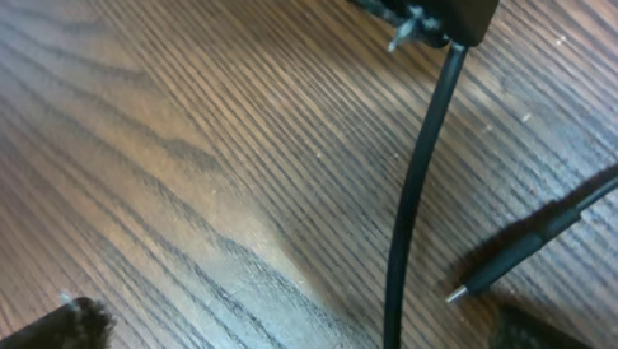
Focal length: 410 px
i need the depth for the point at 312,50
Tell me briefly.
Maybe 5.4 in.
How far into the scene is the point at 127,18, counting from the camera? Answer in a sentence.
Its depth is about 6.4 in.
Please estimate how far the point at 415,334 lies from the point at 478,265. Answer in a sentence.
It's about 1.1 in.
